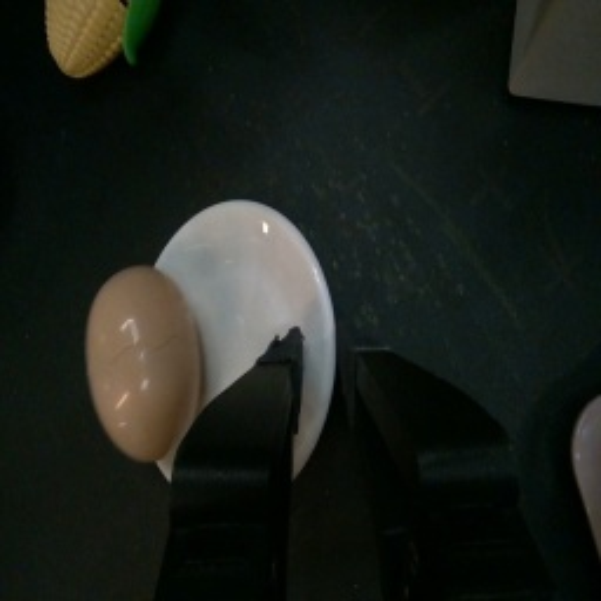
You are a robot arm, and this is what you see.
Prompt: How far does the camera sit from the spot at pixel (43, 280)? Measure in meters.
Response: 0.190m

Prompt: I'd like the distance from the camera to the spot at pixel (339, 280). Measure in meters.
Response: 0.159m

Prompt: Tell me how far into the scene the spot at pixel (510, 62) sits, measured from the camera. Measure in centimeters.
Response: 15.7cm

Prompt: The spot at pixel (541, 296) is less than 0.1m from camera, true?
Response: nope

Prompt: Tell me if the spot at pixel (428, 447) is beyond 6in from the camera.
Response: nope

